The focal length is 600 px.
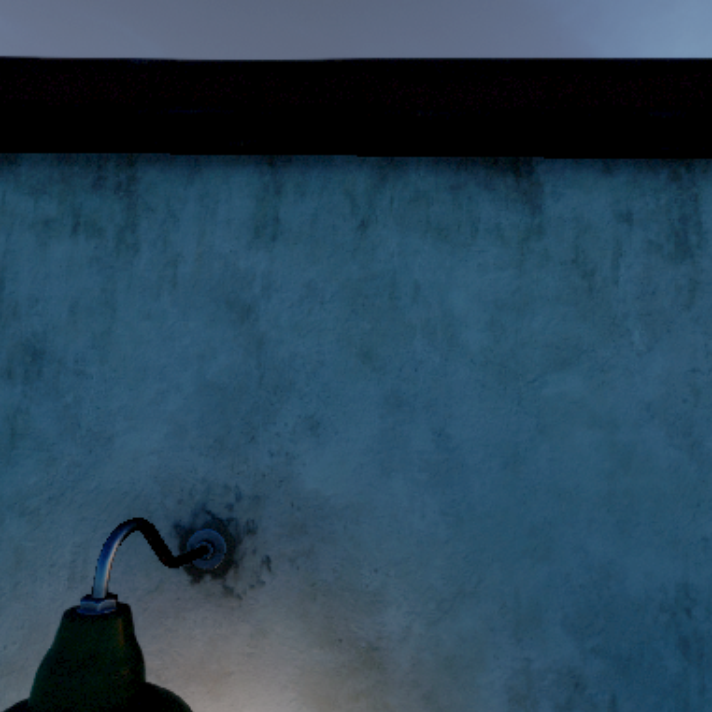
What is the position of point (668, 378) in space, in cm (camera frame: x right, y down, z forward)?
(88, 6, 159)

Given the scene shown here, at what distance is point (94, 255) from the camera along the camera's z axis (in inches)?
77.9

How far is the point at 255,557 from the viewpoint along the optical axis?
5.76 ft

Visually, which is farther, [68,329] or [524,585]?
[68,329]

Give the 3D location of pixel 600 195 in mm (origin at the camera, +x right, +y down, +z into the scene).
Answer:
(726, -474, 1689)

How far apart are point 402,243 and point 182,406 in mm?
818

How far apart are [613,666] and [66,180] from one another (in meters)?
2.18

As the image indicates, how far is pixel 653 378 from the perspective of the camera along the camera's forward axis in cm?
160

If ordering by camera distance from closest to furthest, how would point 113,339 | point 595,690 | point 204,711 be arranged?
point 595,690
point 204,711
point 113,339

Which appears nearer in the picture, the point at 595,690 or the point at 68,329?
the point at 595,690

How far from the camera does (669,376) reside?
5.21 ft

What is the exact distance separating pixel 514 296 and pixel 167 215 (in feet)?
3.62

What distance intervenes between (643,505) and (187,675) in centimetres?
136

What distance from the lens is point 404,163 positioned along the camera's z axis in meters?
1.82

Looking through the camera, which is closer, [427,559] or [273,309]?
[427,559]

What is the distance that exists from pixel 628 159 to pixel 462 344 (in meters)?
0.74

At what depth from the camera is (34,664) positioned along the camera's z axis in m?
1.84

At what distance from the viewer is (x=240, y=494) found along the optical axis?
1.79 meters

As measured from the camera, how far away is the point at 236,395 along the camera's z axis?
1.83 metres

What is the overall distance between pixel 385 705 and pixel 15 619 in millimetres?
1109

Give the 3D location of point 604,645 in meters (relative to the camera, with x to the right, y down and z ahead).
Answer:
(0.67, 0.78, 1.54)

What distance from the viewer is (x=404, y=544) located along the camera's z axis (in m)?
1.68

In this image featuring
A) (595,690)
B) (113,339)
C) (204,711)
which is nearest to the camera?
(595,690)
